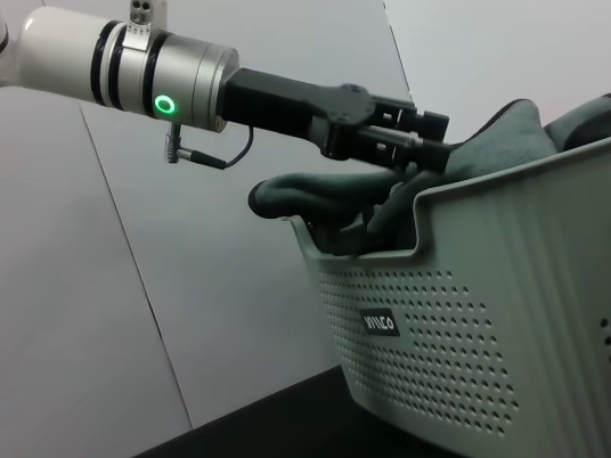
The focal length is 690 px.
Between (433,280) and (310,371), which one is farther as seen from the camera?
(310,371)

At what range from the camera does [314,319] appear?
2.667ft

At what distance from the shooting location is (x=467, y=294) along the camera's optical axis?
0.42 m

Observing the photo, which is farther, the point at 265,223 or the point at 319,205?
the point at 265,223

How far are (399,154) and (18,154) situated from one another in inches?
17.04

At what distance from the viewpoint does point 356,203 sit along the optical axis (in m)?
0.63

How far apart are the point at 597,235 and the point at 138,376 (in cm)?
51.5

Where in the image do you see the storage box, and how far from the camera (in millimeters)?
[497,321], 405 millimeters

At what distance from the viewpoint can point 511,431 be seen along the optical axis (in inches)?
16.86

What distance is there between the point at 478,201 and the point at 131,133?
468mm

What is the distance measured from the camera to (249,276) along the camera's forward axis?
30.98 inches

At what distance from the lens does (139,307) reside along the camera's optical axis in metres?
0.74

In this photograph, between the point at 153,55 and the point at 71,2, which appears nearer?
the point at 153,55

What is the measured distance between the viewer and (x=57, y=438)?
70.2 cm

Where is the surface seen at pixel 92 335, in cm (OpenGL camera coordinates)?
(-21.8, -11.0, -72.1)

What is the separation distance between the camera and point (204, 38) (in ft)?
2.57

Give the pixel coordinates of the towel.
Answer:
[407, 185]

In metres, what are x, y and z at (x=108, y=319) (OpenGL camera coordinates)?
(-0.204, -0.094, -0.728)

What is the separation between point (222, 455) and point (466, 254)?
36.3cm
